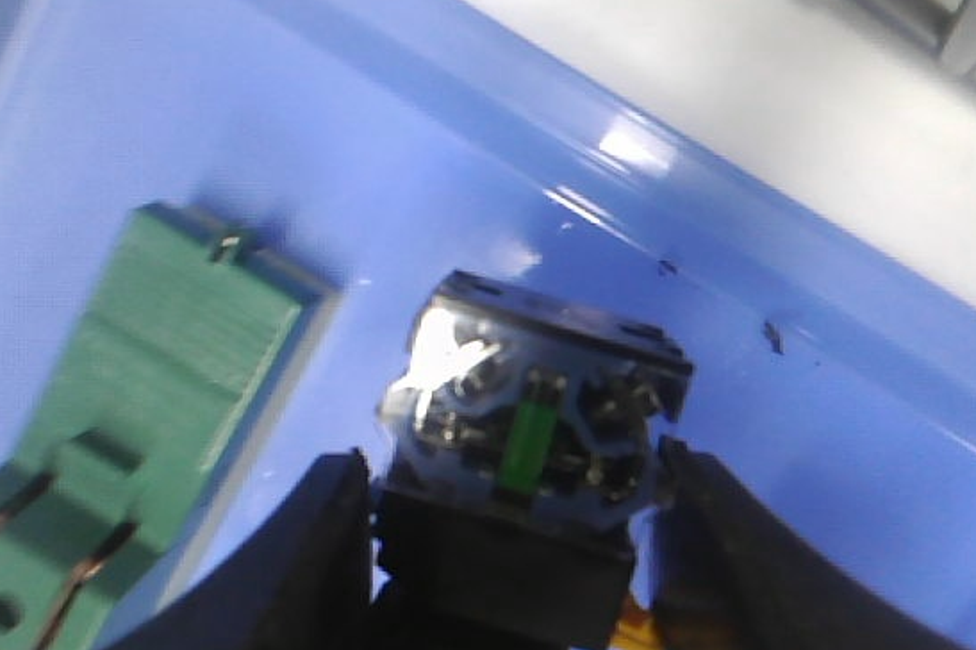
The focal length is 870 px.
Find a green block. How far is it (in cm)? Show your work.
Location: (190, 320)
Endpoints: (39, 402), (200, 501)
Size in pixels = √((200 − 39)² + (501 − 402)²) = 189 px
Actual size ≈ 4.2 cm
Depth = focal length × actual size / size in pixels = 870 × 4.2 / 189 = 19.3 cm
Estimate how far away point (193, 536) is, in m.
0.218
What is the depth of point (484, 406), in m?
0.115
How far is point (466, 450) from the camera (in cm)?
11.4
